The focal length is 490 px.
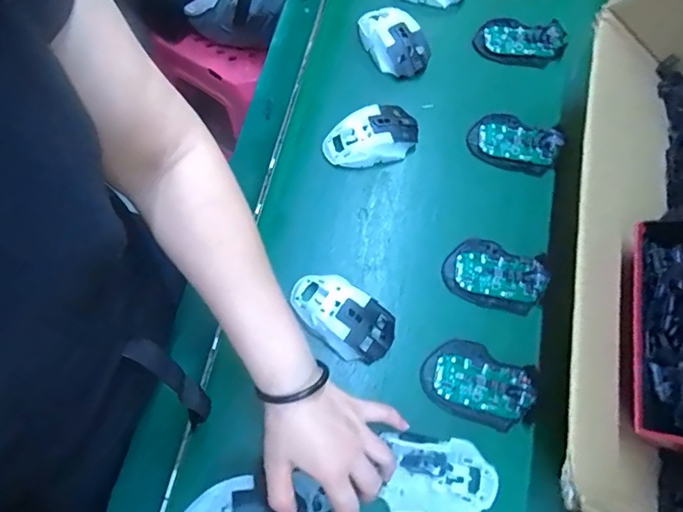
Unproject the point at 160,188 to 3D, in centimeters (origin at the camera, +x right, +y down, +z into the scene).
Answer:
(-12.9, -4.8, 33.5)

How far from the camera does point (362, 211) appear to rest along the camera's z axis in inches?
22.83

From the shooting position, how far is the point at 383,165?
59.3cm

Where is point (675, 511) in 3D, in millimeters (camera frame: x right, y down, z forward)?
(284, 217, 456)

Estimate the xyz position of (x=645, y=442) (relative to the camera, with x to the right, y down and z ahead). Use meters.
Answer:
(0.277, 0.170, 0.483)

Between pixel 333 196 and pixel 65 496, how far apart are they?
38.8 cm

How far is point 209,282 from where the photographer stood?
0.372 m

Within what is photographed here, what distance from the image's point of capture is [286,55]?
2.135 feet

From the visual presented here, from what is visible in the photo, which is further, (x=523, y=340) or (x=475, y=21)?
(x=475, y=21)

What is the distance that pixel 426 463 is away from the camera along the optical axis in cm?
48.7

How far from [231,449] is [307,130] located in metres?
0.376

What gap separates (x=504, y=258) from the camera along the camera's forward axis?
56.3cm

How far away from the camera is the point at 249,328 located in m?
0.381

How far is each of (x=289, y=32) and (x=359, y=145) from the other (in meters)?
0.220

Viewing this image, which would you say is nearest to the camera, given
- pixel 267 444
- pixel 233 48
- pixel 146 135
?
pixel 146 135

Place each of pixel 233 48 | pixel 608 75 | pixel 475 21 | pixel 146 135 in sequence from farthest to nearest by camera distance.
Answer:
1. pixel 233 48
2. pixel 475 21
3. pixel 608 75
4. pixel 146 135

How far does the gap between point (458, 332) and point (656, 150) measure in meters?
0.310

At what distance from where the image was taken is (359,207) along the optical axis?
0.583 metres

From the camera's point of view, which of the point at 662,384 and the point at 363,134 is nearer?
the point at 662,384

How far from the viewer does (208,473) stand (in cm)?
49.4

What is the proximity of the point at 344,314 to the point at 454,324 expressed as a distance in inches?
4.95

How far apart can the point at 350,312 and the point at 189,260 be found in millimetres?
193
